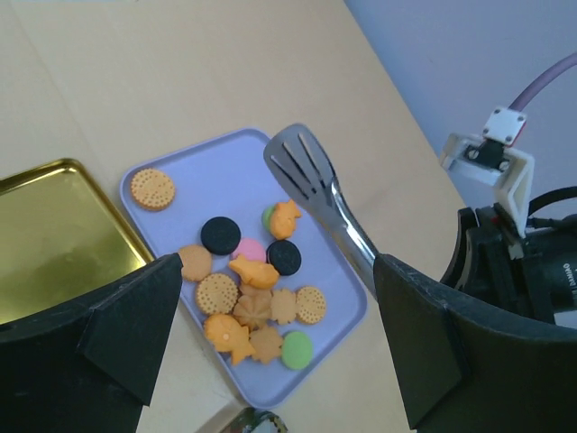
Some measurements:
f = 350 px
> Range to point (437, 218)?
65.6 centimetres
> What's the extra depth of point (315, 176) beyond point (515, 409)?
19.3 centimetres
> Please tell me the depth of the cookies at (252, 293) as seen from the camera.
38.9 centimetres
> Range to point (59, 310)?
8.8 centimetres
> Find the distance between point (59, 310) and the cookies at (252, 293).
30.7 centimetres
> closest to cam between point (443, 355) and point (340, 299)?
Point (443, 355)
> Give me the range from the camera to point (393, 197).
60.9 centimetres
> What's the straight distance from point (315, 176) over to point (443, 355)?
18.3 centimetres
